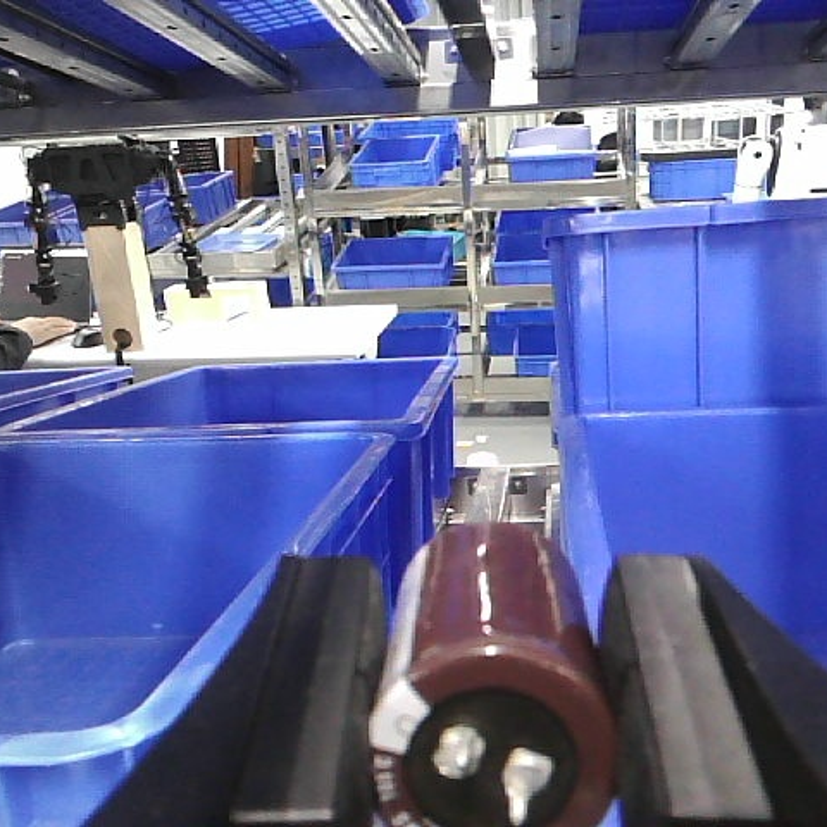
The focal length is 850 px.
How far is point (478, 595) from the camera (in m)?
0.107
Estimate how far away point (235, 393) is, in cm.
108.7
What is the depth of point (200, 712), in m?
0.085
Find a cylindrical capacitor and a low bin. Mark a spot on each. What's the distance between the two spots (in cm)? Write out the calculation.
Cylindrical capacitor: at (495, 603), depth ≈ 10.5 cm
Low bin: at (164, 516), depth ≈ 64.0 cm
Offset in the image plane ≈ 25.0 cm
Depth offset = 64.0 - 10.5 = 53.5 cm
Straight-line distance = √(offset in the image plane² + depth offset²) = √(25.0² + 53.5²) = 59.1 cm
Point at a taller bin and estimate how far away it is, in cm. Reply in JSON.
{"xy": [784, 292], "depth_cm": 59.4}
